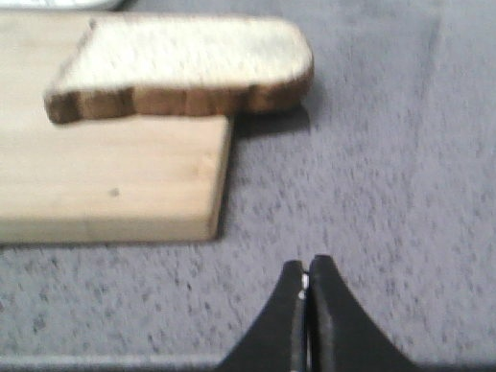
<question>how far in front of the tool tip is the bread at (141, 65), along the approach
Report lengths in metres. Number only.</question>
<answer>0.165</answer>
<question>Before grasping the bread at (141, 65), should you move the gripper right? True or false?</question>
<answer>False</answer>
